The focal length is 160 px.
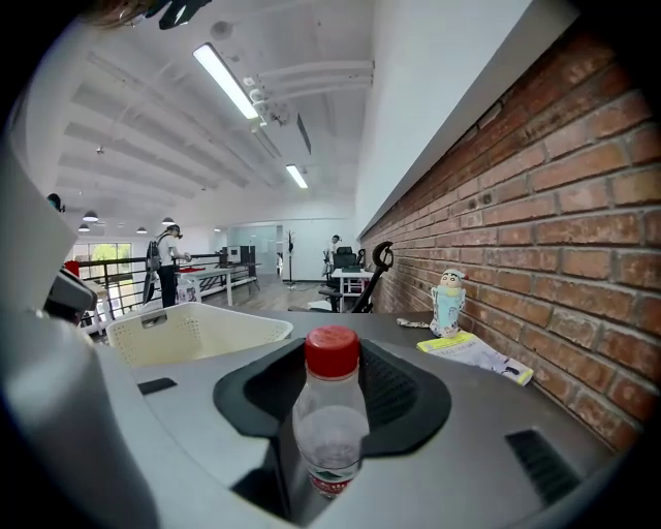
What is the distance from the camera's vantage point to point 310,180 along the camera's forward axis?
4.423 m

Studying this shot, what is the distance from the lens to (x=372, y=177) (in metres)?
1.597

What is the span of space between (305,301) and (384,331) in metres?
2.919

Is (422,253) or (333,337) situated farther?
(422,253)

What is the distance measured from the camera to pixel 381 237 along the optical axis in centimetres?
185.1

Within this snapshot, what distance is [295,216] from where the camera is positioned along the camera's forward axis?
5.041 m

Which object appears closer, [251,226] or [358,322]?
[358,322]

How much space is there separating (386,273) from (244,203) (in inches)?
211.48

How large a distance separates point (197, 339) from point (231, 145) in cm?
417.6

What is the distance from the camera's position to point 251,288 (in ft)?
13.966

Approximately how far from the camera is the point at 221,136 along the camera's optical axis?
228.6 cm

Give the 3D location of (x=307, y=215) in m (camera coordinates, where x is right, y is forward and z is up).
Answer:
(-0.861, 5.038, 1.622)

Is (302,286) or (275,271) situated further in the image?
(275,271)

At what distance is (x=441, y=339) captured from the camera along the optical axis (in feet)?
1.274

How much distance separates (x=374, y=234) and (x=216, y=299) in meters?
3.691

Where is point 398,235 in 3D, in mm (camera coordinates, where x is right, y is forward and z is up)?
(548, 1237, 241)

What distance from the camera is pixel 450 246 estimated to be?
55.4cm
